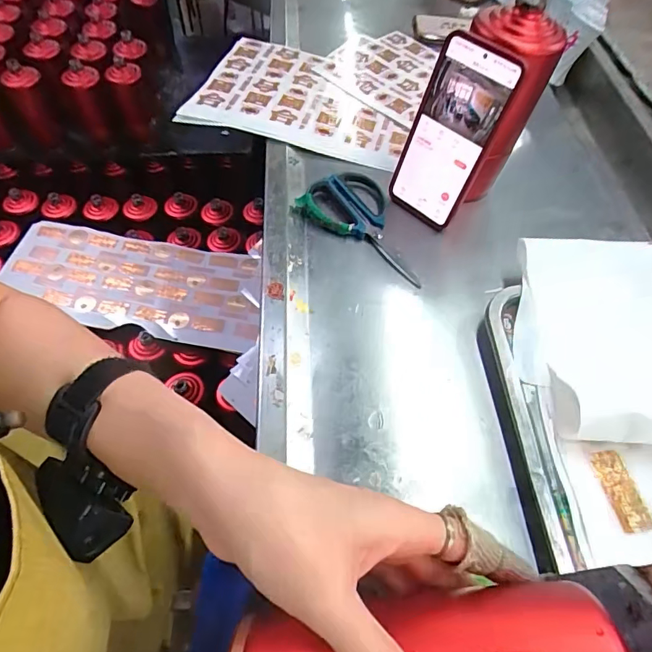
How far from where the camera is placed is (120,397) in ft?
0.793

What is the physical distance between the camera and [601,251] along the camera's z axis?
46.4 cm

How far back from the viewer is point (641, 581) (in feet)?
0.764

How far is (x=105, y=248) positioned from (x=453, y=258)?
2.570 ft

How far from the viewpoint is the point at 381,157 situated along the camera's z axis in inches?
22.61

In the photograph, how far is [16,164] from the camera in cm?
113.6

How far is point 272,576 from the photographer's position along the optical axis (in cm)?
18.0

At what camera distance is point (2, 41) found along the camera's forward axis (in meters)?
1.051

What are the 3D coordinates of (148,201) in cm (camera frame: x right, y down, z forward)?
(-41.8, -29.4, 108.2)

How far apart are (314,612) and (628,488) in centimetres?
30.6

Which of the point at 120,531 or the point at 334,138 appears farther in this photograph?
the point at 334,138

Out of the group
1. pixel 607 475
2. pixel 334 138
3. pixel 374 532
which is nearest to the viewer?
pixel 374 532

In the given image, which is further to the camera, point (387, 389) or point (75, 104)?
point (75, 104)

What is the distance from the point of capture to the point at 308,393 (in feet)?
1.251

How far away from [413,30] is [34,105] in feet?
2.879

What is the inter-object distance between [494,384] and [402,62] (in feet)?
1.796

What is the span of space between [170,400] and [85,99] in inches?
43.34

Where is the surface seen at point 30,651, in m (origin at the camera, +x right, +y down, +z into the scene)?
(-0.102, 0.112, 0.155)

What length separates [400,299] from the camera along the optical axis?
44.5 centimetres

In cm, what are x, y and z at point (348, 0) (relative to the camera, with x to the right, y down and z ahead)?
(5.0, -74.2, 106.2)

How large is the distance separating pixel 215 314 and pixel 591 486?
71.2cm

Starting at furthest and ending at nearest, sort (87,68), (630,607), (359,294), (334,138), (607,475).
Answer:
(87,68)
(334,138)
(359,294)
(607,475)
(630,607)

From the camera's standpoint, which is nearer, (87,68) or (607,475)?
(607,475)
